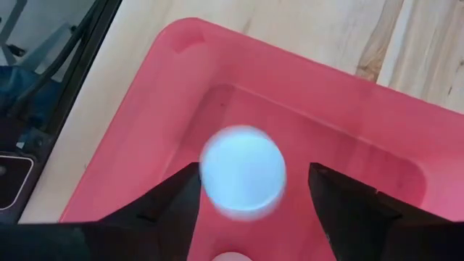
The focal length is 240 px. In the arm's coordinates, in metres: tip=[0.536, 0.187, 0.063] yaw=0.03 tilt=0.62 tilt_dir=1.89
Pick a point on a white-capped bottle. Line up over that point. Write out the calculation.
White-capped bottle: at (242, 172)
Spot straight below the gripper: (258, 170)
Gap right in the image ≈ -0.005 m
Gap up in the image ≈ -0.001 m
Image right, in the arm's axes = (cos(yaw), sin(yaw)) = (cos(0.03), sin(0.03)) = (1.000, 0.030)
Image up, in the arm's axes = (-sin(yaw), cos(yaw)) = (-0.030, 1.000)
Move = gap right × image right + gap up × image up = -0.005 × (1.000, 0.030) + (-0.001) × (-0.030, 1.000) = (-0.005, -0.001) m
Target = tip + move = (0.536, 0.187) + (-0.005, -0.001) = (0.531, 0.186) m
Length of the move = √((-0.005)² + (-0.001)²) = 0.005 m
Lined up to begin with (within 0.02 m)? 0.005 < 0.02, so yes
